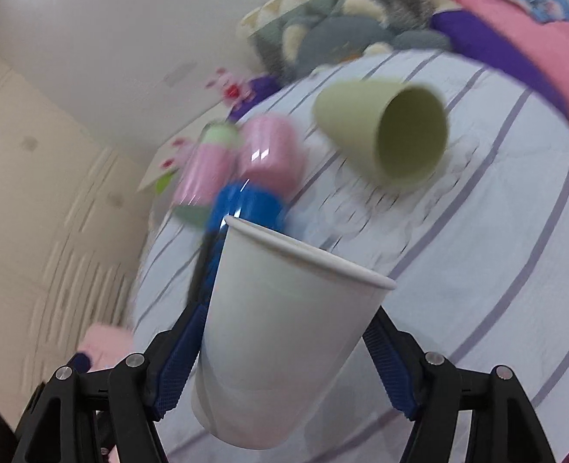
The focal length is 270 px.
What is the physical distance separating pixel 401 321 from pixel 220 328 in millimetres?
112

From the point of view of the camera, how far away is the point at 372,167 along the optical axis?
16.2 centimetres

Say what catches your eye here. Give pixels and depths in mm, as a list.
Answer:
- plain white paper cup (283, 332): 79 mm

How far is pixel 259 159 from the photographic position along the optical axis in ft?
0.759

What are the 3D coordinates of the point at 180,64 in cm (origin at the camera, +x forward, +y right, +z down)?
(109.3, -52.5, -85.6)

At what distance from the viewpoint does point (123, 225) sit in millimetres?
1698

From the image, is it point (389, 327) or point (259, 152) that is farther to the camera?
point (259, 152)

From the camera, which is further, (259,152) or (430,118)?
(259,152)

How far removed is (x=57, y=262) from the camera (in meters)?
1.232

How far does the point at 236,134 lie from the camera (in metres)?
0.315

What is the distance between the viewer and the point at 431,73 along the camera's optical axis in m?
0.222

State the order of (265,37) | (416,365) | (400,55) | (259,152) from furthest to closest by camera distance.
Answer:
1. (265,37)
2. (400,55)
3. (259,152)
4. (416,365)

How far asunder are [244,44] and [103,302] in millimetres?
1732

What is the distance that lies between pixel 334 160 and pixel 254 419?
0.221 metres

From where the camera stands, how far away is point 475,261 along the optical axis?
0.132 m

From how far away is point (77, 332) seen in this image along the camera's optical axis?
1.243 m

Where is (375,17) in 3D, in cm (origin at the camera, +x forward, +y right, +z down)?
(56.8, 27.0, -63.9)
